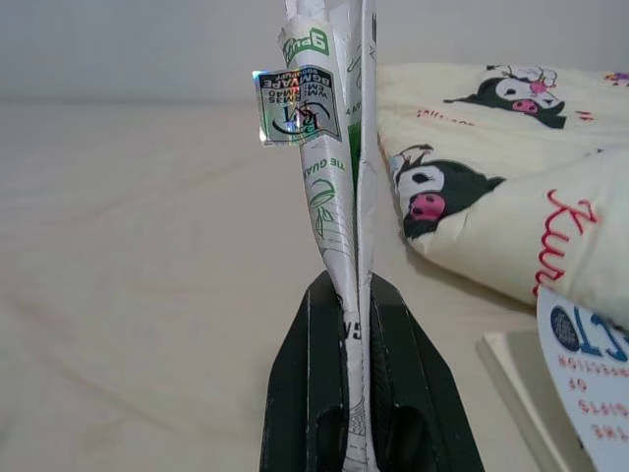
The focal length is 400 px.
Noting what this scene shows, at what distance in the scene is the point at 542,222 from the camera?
14.12 inches

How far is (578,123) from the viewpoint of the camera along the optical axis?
2.209 feet

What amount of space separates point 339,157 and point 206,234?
41.0cm

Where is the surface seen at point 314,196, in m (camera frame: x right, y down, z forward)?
(0.000, -0.008, 0.097)

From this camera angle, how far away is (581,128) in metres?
0.66

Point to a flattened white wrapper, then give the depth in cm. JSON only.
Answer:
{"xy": [334, 167], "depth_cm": 9.9}

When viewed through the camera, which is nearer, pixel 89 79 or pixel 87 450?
pixel 87 450

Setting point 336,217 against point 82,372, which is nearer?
point 336,217

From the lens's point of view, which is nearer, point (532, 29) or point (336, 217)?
point (336, 217)

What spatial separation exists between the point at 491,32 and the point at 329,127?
0.89 m

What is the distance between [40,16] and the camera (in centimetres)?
82.2

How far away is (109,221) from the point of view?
50.8cm

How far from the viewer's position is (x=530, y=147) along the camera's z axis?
588 millimetres

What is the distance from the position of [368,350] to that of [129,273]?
1.330 ft

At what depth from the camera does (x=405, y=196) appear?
1.636 feet

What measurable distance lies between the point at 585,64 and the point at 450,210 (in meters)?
0.68

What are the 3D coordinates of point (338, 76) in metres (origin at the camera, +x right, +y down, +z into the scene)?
(0.007, -0.045, 0.117)

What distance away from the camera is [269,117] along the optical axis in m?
0.11
